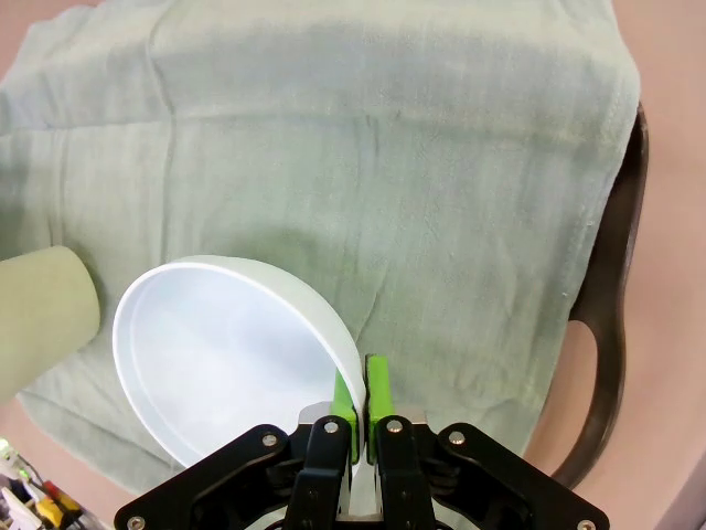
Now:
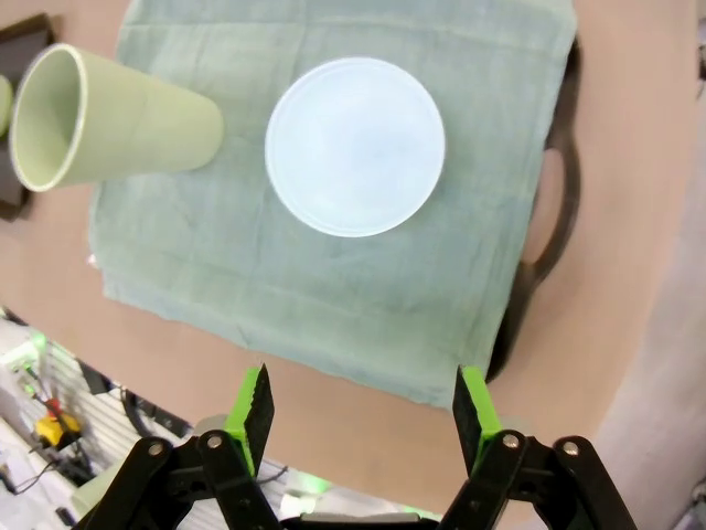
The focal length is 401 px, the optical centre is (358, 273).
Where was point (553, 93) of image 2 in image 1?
[593, 224]
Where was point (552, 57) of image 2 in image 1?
[593, 154]
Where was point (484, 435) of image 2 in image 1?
on the gripper
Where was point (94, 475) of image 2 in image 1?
out of view
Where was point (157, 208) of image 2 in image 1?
[66, 368]
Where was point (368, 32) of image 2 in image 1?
[262, 129]
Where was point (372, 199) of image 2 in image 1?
hidden
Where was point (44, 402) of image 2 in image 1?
[39, 486]
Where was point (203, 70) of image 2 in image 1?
[70, 198]
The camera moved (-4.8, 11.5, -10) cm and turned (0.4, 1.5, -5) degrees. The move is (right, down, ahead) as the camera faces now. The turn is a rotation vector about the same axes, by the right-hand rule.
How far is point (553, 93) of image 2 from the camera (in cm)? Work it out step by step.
Match in image 1: (593, 224)
Lens distortion: too large to triangulate
Estimated depth: about 23.6 cm
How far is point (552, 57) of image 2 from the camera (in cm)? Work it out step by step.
Match in image 1: (593, 154)
Lens distortion: too large to triangulate
Estimated depth: about 22.7 cm
